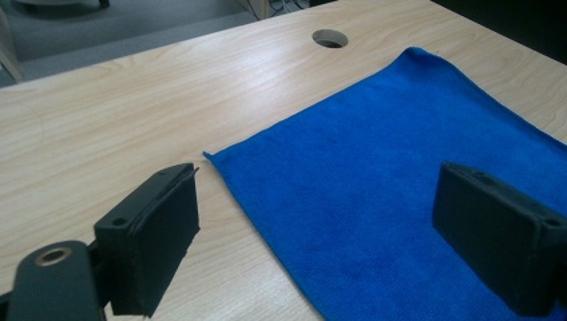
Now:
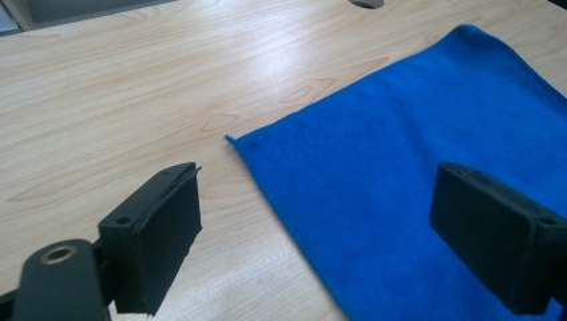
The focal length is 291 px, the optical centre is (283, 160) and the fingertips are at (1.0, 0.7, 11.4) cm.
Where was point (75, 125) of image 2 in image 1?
[48, 179]
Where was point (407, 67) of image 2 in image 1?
[366, 86]
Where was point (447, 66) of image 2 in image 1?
[401, 83]
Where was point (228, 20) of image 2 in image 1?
[200, 66]
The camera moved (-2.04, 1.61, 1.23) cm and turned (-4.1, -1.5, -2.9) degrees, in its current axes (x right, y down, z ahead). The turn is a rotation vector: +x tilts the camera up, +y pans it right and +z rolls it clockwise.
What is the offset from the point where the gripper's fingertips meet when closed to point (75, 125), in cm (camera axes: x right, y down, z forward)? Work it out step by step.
Same point in image 1: (48, 179)
Lens distortion: small
With the camera's turn undone = (48, 179) rotated by (4.1, 1.5, 2.9) degrees = (60, 147)
Parallax in y = 147 − 125 = 22 px
Pixels from centre = 147 − 160 = -13 px
Depth = (focal length × move down − pixels from centre × move ahead) / parallax = (291 × 1.61 − (-13) × 1.23) / 22 = (468.51 − (-15.99)) / 22 = 484.5 / 22 = 22.0 cm
Right of the camera ≈ -15.9 cm
Down from the camera ≈ -2.7 cm
From the fingertips = (right, down, depth) − fingertips = (-15.9, -2.7, 22.0) − (1.0, 0.7, 11.4) = (-16.9, -3.4, 10.6) cm
Would the fingertips close on that exact spot? no
